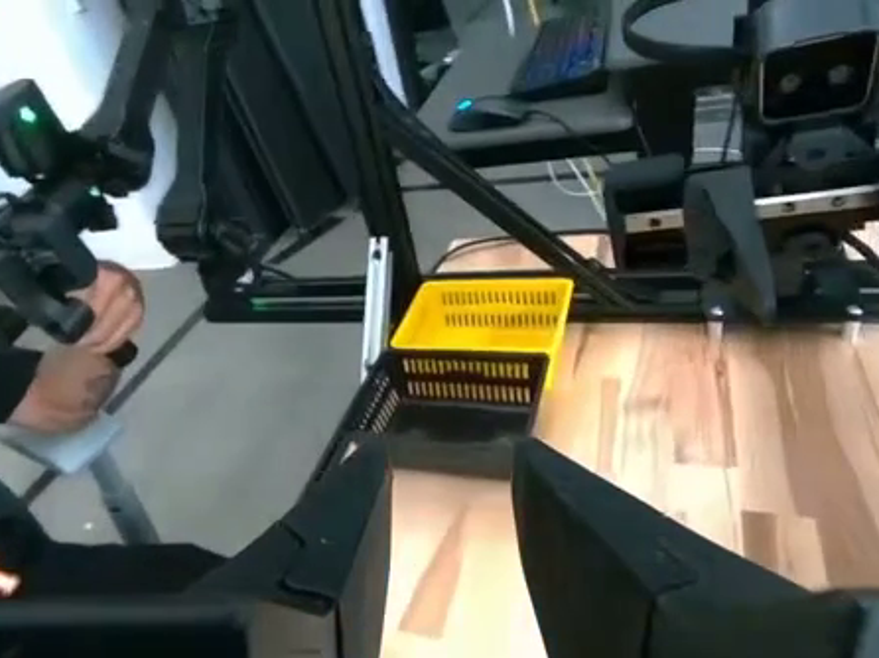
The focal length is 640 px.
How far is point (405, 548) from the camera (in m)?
0.489
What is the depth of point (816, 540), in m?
0.417
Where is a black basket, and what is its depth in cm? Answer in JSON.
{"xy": [448, 402], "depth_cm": 59.5}
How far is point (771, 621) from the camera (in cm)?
4.5
